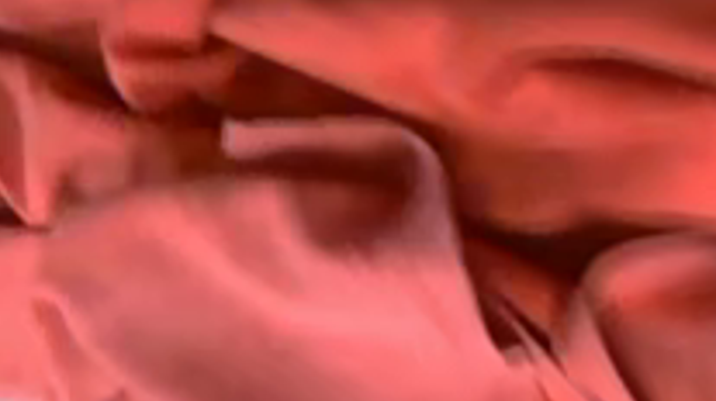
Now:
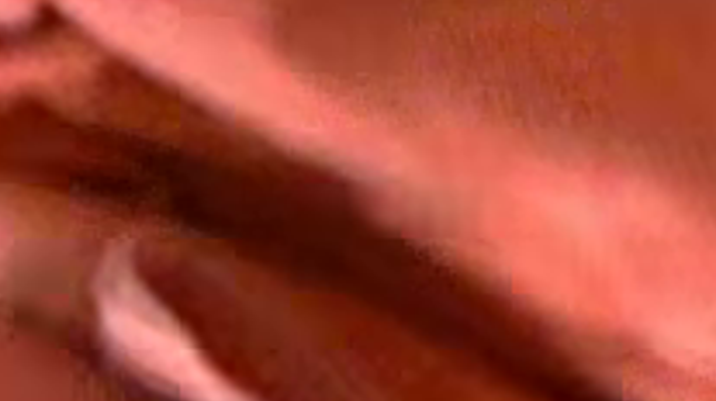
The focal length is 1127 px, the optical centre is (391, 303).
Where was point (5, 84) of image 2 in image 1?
[182, 81]
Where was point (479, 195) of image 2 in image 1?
[385, 87]
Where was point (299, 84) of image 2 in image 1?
[311, 50]
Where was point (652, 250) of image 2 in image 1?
[453, 93]
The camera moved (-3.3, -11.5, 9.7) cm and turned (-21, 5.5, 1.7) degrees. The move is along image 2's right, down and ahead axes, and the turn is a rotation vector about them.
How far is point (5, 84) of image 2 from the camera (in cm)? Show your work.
Match in image 1: (182, 81)
Lens distortion: small
Without the rotation = (182, 81) rotated by (21, -5.5, -1.7) degrees = (8, -409)
Shift in y = -409 − 84 = -493 px
Pixels from centre = -409 − 303 = -712 px
Depth = (focal length × move down − pixels from centre × move ahead) / shift = (1127 × (-11.5) − (-712) × 9.7) / (-493) = (-12960.5 − (-6906.4)) / (-493) = -6054.1 / (-493) = 12.3 cm
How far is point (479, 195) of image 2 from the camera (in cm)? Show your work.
Match in image 1: (385, 87)
Lens distortion: small
Without the rotation = (385, 87) rotated by (21, -5.5, -1.7) degrees = (251, -398)
Shift in y = -398 − 195 = -593 px
Pixels from centre = -398 − 303 = -701 px
Depth = (focal length × move down − pixels from centre × move ahead) / shift = (1127 × (-11.5) − (-701) × 9.7) / (-593) = (-12960.5 − (-6799.7)) / (-593) = -6160.8 / (-593) = 10.4 cm
